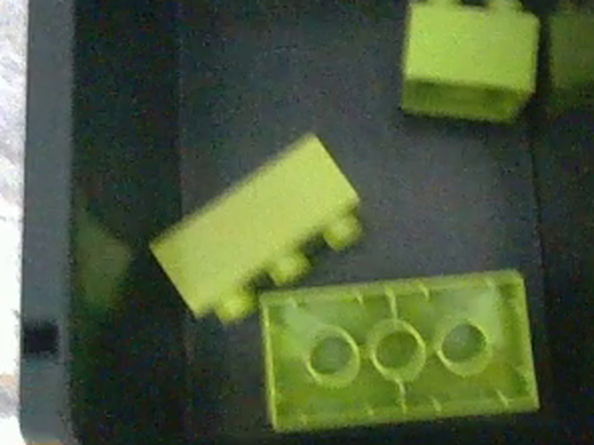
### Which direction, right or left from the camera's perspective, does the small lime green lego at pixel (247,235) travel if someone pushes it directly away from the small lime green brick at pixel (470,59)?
left

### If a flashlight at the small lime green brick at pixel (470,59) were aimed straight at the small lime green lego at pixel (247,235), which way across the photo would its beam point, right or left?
left

